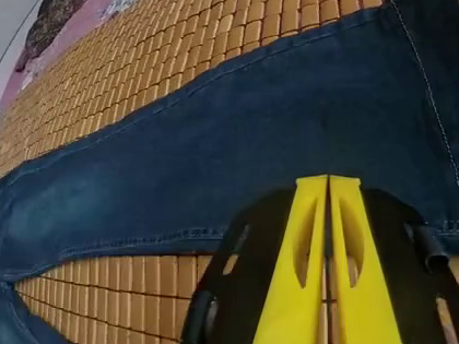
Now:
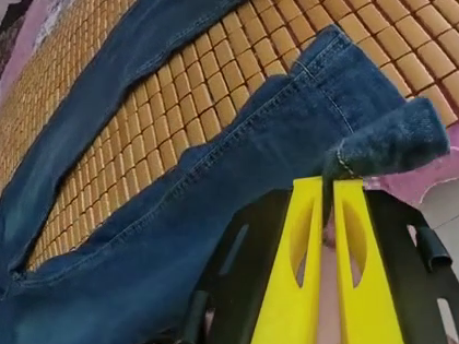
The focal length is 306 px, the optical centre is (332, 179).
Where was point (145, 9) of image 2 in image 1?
[252, 91]
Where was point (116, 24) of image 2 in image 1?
[199, 80]
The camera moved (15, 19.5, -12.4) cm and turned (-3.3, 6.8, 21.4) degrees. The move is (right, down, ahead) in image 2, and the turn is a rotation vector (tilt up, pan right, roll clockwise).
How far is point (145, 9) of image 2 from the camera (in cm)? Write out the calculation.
In image 1: (252, 91)
Lens distortion: too large to triangulate
Depth by eye ≈ 36.0 cm
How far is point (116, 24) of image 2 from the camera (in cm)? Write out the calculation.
In image 1: (199, 80)
Lens distortion: too large to triangulate
Depth by eye ≈ 38.5 cm
